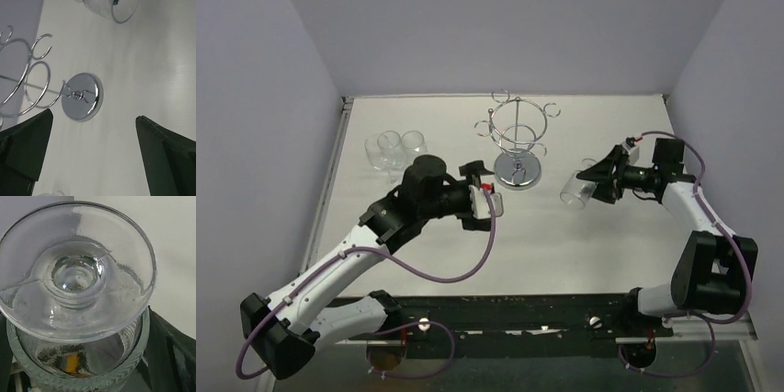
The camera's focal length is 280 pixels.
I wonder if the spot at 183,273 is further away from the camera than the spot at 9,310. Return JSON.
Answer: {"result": true}
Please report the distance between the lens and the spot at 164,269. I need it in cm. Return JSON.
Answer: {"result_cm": 41.1}
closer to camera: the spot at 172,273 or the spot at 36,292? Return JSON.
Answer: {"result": "spot at 36,292"}
